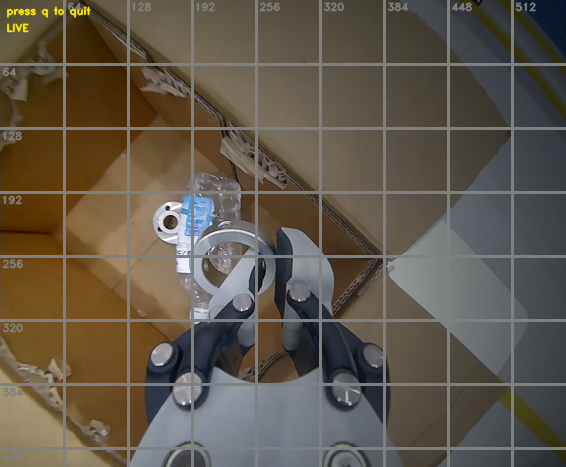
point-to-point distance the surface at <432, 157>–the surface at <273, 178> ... 10.8 centimeters
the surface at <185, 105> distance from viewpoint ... 18.1 centimeters
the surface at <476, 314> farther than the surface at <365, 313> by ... 18.0 centimeters
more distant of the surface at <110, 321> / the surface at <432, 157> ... The surface at <110, 321>
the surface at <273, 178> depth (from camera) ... 16.3 centimeters
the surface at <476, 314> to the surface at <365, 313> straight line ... 32.1 centimeters
